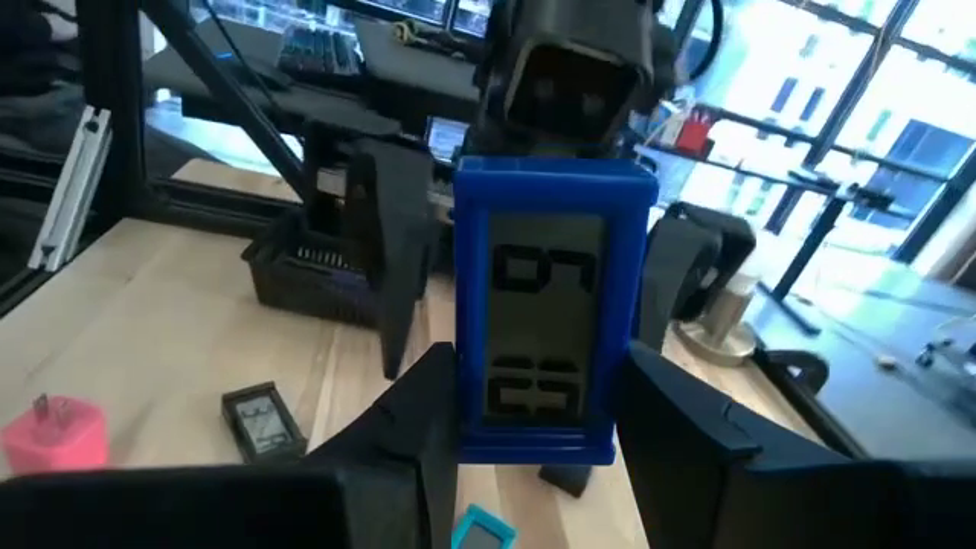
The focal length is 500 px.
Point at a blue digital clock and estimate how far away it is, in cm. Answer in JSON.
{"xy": [551, 212], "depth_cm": 8.1}
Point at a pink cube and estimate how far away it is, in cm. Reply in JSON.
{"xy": [55, 439], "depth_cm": 25.3}
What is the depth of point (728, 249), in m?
0.202
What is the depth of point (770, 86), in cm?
359.4
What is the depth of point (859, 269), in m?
4.196
